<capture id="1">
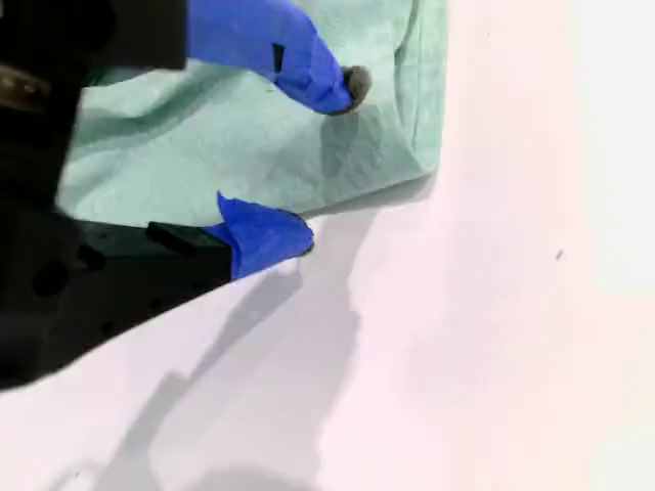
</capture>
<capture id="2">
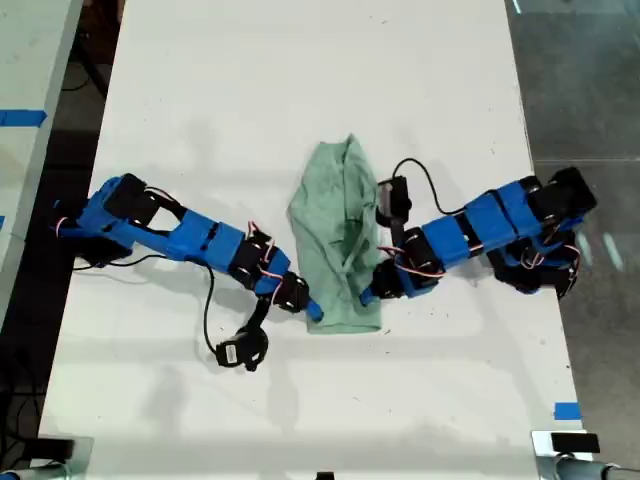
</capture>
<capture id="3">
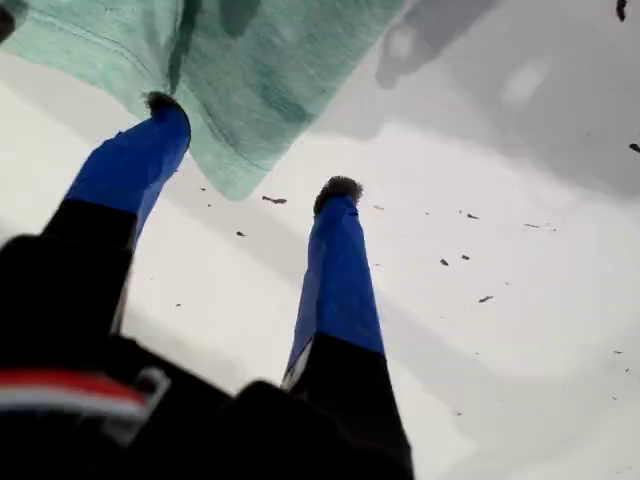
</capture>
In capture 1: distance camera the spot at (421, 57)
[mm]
150
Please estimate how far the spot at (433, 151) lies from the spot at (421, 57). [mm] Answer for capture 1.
37
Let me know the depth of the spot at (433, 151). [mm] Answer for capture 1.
145
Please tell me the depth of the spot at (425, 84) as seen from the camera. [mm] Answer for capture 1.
148
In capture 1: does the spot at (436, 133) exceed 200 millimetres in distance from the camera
No
